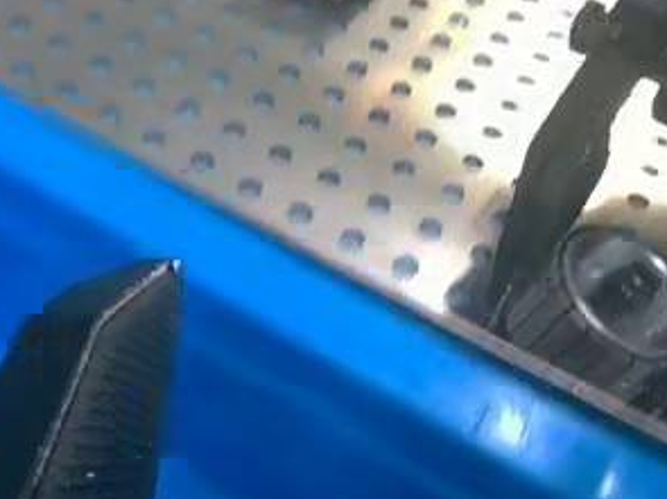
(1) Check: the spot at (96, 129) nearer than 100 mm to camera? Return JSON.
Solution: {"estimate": false}
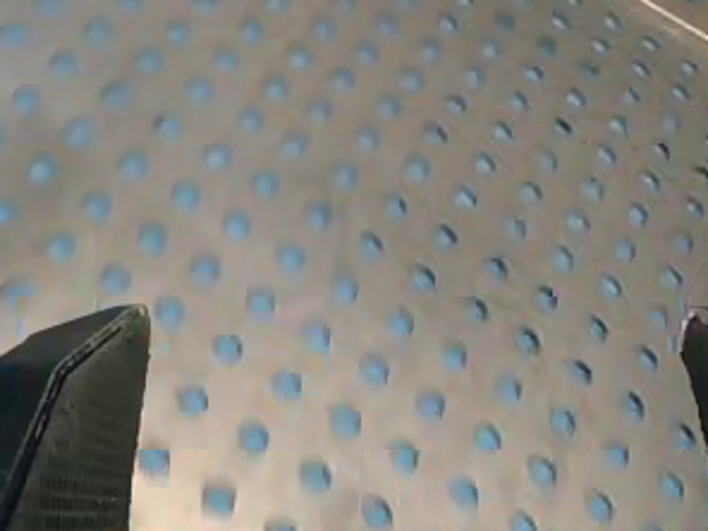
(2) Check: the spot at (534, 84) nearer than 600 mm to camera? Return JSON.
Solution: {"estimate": true}
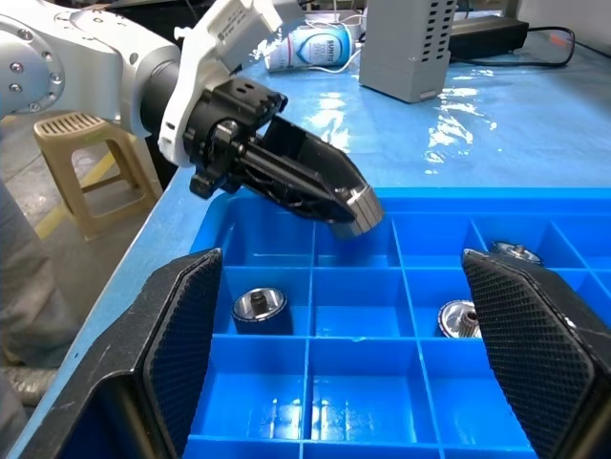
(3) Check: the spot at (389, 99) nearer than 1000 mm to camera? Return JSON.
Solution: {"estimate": true}
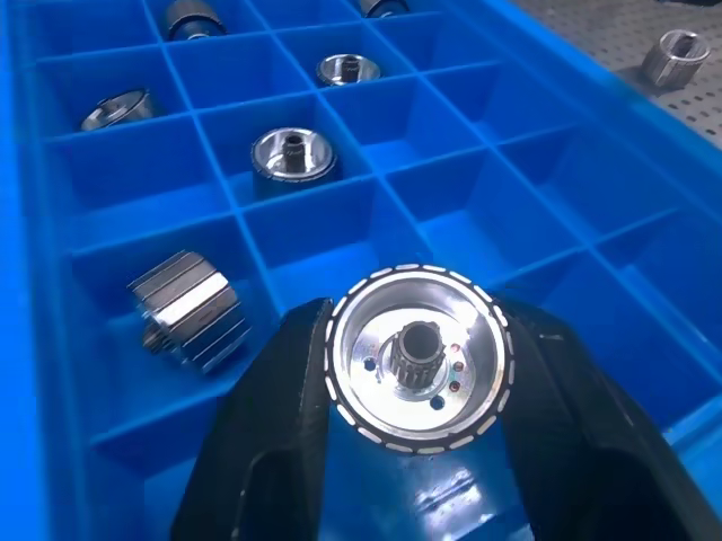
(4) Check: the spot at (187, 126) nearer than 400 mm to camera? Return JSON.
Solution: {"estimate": true}
